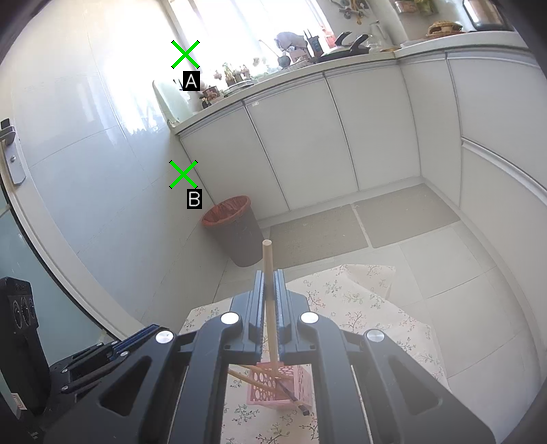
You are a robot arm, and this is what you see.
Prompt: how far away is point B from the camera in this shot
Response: About 98 cm

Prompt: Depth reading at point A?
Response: About 117 cm

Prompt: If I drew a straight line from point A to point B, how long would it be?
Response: About 117 cm

